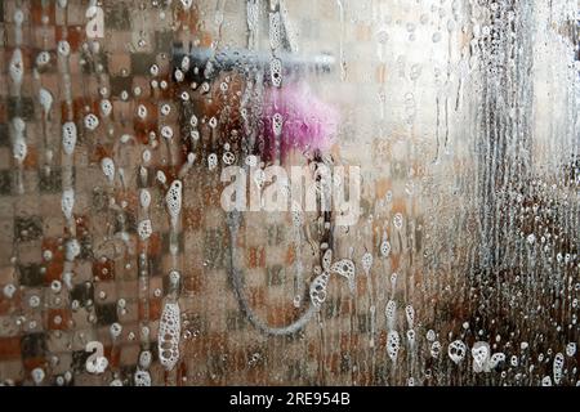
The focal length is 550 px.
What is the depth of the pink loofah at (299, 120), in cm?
90.1
